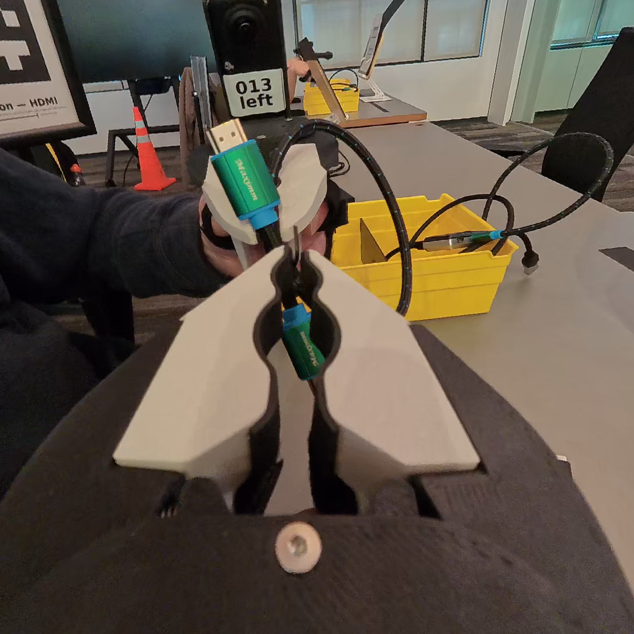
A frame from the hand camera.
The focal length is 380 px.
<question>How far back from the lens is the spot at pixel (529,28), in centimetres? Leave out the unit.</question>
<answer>411.5</answer>
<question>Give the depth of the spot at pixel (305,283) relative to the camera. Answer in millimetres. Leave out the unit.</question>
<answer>125</answer>
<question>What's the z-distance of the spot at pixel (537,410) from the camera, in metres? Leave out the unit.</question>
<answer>0.397</answer>
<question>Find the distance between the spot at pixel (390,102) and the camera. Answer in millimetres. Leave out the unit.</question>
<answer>2077</answer>
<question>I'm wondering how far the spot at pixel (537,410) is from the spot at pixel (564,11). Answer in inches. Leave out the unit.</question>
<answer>221.7</answer>
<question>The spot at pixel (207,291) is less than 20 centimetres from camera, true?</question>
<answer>No.</answer>
